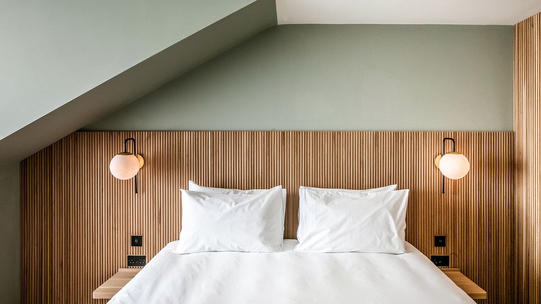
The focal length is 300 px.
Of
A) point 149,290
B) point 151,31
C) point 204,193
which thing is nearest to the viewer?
point 149,290

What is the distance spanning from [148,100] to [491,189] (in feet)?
9.51

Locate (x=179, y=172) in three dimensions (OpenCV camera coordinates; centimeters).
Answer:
(-74, 16, 245)

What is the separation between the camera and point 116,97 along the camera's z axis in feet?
7.19

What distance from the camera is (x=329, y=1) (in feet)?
6.90

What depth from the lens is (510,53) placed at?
8.19 ft

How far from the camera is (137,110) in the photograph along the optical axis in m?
2.46

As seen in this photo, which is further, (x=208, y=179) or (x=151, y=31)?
(x=208, y=179)

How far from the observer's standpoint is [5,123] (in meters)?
1.79

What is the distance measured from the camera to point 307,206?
2232 mm

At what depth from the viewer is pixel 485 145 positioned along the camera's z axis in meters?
2.47

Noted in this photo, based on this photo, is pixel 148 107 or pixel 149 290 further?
pixel 148 107

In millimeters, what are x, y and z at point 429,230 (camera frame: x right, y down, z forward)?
(1301, 641, 2467)

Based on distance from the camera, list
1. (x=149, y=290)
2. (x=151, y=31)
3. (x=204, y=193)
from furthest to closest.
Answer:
(x=204, y=193), (x=151, y=31), (x=149, y=290)

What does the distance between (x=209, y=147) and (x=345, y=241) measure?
126 centimetres

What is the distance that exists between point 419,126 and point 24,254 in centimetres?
335

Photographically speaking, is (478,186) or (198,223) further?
(478,186)

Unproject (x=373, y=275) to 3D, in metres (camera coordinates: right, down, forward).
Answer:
(0.59, 0.70, 1.72)

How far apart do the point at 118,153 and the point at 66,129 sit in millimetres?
436

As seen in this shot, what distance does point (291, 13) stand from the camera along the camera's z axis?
2.29 meters

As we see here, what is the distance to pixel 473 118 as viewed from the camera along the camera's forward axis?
2494 mm

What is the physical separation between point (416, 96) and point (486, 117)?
0.61 m

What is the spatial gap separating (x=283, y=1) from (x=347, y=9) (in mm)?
495
